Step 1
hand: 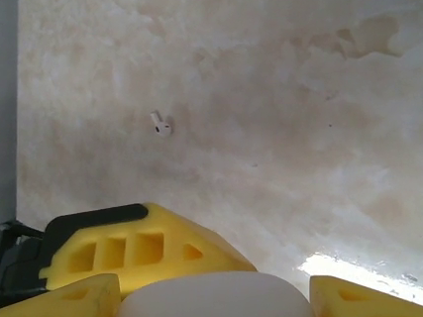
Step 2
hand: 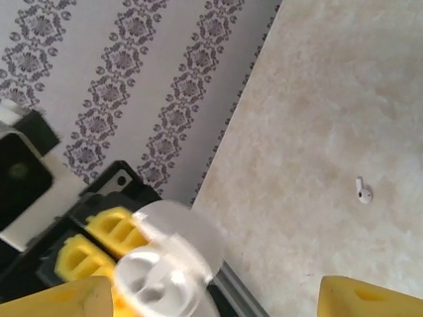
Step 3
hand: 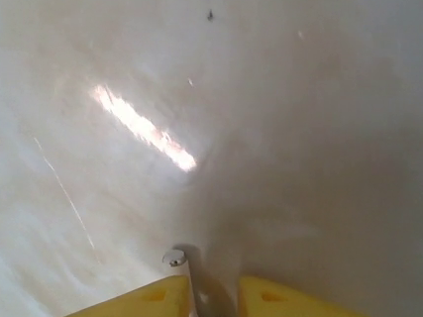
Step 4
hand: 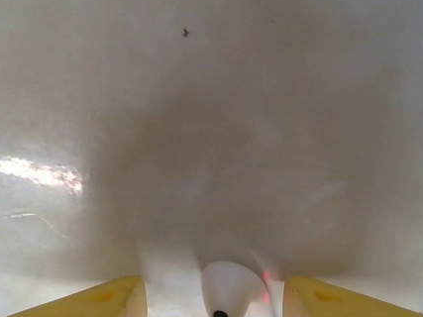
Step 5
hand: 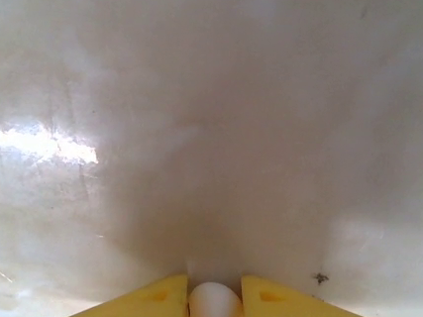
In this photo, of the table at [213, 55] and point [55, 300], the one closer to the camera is the table at [213, 55].
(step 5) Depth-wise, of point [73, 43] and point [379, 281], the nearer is point [73, 43].
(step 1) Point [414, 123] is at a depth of 0.241 metres.
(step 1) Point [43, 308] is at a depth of 0.074 metres.
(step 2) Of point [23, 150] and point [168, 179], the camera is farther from point [168, 179].
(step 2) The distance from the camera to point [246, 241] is 0.576 metres.
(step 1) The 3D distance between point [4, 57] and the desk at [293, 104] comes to 0.536 metres.
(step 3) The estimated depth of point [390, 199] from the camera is 0.076 metres.
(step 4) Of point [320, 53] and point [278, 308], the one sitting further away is point [278, 308].
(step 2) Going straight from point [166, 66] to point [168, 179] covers 0.220 metres.
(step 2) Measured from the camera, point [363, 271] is 0.403 metres away.
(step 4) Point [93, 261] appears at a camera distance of 0.099 metres.
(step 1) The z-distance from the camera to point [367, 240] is 0.267 metres.
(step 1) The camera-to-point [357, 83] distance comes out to 0.261 metres.
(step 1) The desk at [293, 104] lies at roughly 0.294 metres from the camera.
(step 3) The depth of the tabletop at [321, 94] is 0.074 metres.
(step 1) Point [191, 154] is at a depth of 0.366 metres.
